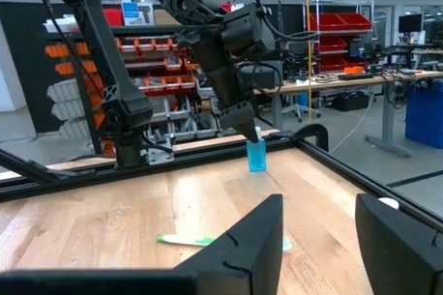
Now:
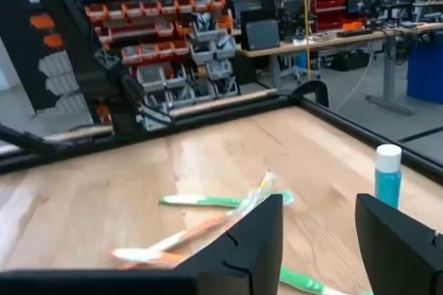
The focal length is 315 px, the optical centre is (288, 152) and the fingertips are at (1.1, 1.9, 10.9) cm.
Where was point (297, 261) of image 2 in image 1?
out of view
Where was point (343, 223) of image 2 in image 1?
[340, 273]
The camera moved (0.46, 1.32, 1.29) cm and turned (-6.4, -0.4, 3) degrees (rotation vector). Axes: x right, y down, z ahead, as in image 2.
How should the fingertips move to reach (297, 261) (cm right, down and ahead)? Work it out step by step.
Same point in image 1: out of view, so can't triangulate
Depth by eye ≈ 30.2 cm
Right of the camera = (x − centre x) × depth ÷ focal length = (297 − 288) × 30.2 ÷ 315 = 0.9 cm
Down from the camera = (y − centre y) × depth ÷ focal length = (261 − 152) × 30.2 ÷ 315 = 10.5 cm
From the fingertips = (right, down, depth) − fingertips = (0.9, 10.5, 30.2) − (1.1, 1.9, 10.9) = (-0.2, 8.6, 19.3) cm
Between the fingers? no
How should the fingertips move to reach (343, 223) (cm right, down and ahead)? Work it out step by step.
Same point in image 1: (340, 273)
Lens distortion: small
Corrected for the turn = (340, 273) rotated by (6.4, 0.4, -3) degrees = (346, 231)
Disparity in y = 231 − 223 = 8 px, too small to triangulate
Depth by eye ≈ 34.6 cm
Right of the camera = (x − centre x) × depth ÷ focal length = (343 − 288) × 34.6 ÷ 315 = 6.0 cm
Down from the camera = (y − centre y) × depth ÷ focal length = (223 − 152) × 34.6 ÷ 315 = 7.8 cm
From the fingertips = (right, down, depth) − fingertips = (6.0, 7.8, 34.6) − (1.1, 1.9, 10.9) = (4.9, 5.9, 23.7) cm
Between the fingers? no
